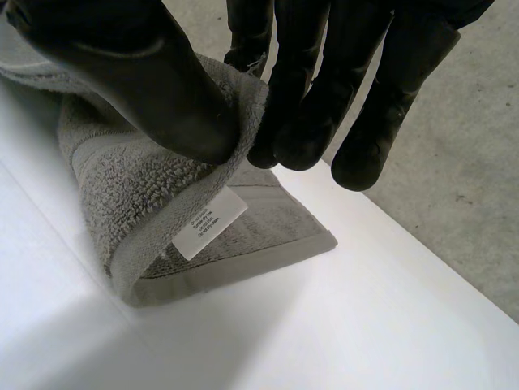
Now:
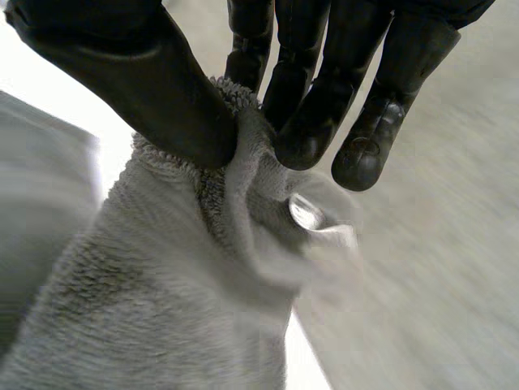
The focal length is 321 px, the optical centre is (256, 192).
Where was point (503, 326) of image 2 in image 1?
[514, 89]
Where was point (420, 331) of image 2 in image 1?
[445, 130]
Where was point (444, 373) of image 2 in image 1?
[477, 154]
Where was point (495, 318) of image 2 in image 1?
[505, 87]
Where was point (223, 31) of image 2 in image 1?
out of view
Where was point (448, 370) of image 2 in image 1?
[479, 151]
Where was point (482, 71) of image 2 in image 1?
out of view
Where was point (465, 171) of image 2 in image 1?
out of view
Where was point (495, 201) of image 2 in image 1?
out of view
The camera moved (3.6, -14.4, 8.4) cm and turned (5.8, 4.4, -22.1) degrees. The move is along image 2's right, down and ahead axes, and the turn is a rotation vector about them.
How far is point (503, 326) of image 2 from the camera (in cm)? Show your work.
Match in image 1: (514, 89)
Lens distortion: small
Corrected for the turn = (514, 89) rotated by (-5.8, -4.4, 22.1) degrees = (486, 220)
Disparity in y = 220 − 326 = -106 px
Pixels from centre = 220 − 192 = 28 px
Depth = (focal length × move down − pixels from centre × move ahead) / disparity = (321 × (-14.4) − 28 × 8.4) / (-106) = (-4622.4 − 235.2) / (-106) = -4857.6 / (-106) = 45.8 cm
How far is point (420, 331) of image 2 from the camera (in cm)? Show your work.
Match in image 1: (445, 130)
Lens distortion: small
Corrected for the turn = (445, 130) rotated by (-5.8, -4.4, 22.1) degrees = (416, 232)
Disparity in y = 232 − 331 = -99 px
Pixels from centre = 232 − 192 = 40 px
Depth = (focal length × move down − pixels from centre × move ahead) / disparity = (321 × (-14.4) − 40 × 8.4) / (-99) = (-4622.4 − 336) / (-99) = -4958.4 / (-99) = 50.1 cm
